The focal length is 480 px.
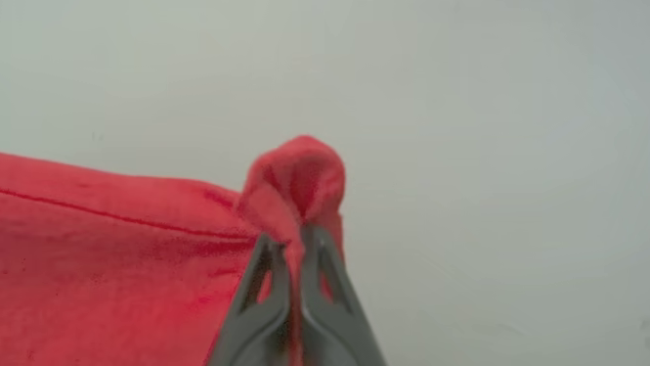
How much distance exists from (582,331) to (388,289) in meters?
0.234

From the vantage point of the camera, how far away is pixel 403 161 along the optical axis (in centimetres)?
55.4

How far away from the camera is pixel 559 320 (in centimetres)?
58.5

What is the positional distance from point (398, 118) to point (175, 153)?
0.288 m

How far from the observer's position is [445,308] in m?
0.613

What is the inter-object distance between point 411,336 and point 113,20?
55.1 cm

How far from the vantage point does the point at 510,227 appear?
0.555 metres

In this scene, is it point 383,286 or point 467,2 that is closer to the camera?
point 467,2

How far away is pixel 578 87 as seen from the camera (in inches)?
19.17

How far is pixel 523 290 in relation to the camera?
1.903ft

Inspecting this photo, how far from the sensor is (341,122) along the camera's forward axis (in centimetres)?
55.2

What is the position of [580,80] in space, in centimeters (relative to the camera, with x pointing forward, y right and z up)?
(48.4, 24.6, 9.8)

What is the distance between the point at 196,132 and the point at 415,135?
0.268 metres

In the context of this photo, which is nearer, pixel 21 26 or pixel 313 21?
pixel 313 21

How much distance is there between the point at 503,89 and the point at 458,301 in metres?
0.265

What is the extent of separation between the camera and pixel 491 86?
0.504 m

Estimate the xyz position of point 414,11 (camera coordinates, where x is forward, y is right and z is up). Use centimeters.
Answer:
(49.4, 8.8, 17.1)

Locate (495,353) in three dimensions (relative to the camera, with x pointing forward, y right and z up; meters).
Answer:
(0.621, 0.220, -0.222)

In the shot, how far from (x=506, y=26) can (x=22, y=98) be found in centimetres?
61.7

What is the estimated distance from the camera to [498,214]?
0.553m

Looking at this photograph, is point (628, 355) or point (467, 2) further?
point (628, 355)
